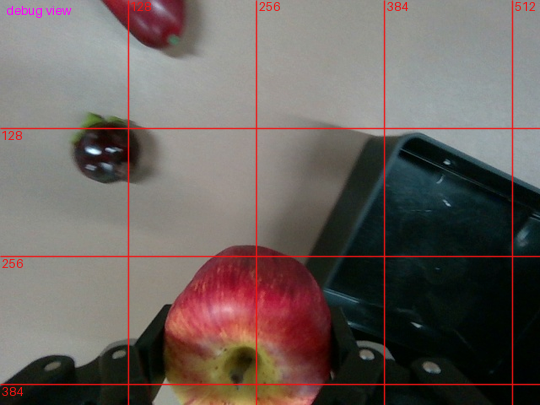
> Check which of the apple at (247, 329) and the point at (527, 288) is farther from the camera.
point at (527, 288)
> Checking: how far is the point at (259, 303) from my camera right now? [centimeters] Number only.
11.6
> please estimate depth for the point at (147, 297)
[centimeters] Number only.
39.7
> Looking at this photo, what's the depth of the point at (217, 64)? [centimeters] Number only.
32.3
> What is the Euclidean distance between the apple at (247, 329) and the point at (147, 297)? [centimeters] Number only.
32.5
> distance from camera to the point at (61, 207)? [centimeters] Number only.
36.3
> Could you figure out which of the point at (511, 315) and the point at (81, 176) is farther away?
point at (511, 315)
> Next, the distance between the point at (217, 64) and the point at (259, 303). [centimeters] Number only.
27.5
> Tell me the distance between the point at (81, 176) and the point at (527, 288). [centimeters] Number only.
54.3
